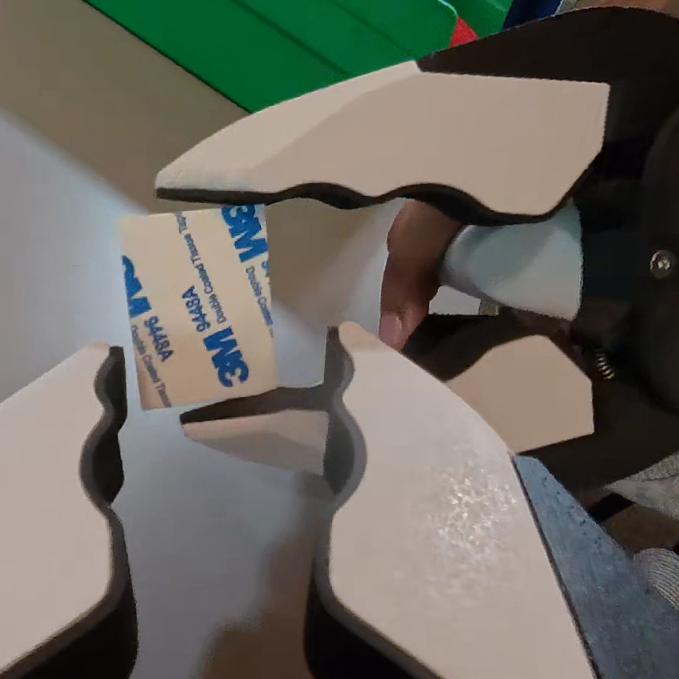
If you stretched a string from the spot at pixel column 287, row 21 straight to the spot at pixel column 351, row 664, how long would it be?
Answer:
About 0.350 metres.
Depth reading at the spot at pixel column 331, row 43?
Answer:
About 0.353 metres.
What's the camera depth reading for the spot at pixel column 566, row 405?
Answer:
About 0.156 metres.
